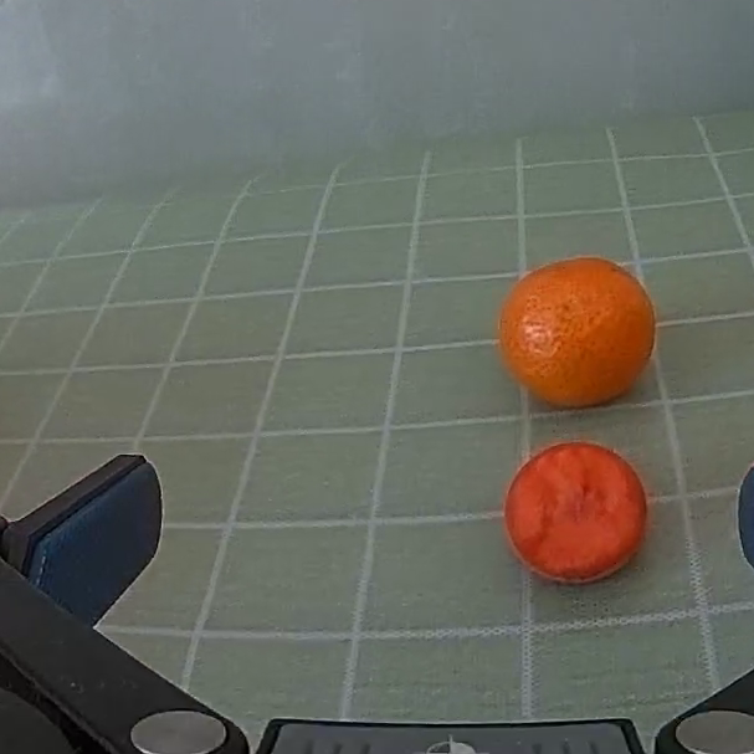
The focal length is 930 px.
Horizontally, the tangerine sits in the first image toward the right.
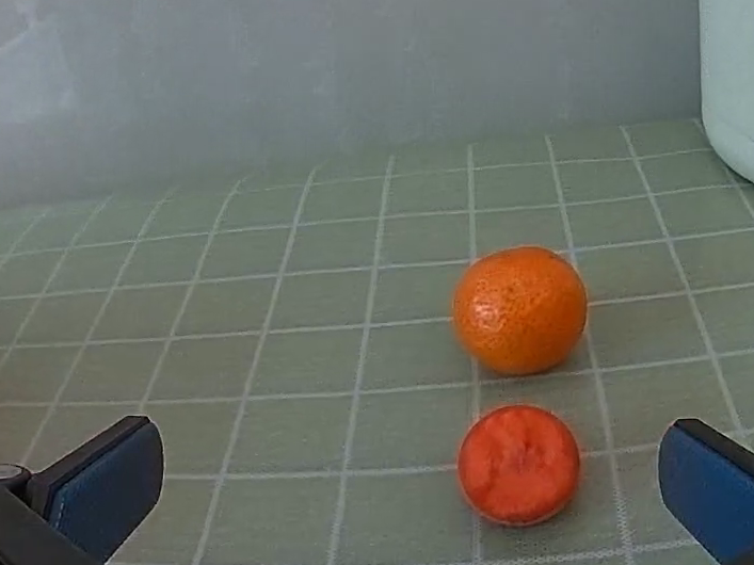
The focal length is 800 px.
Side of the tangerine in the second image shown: right.
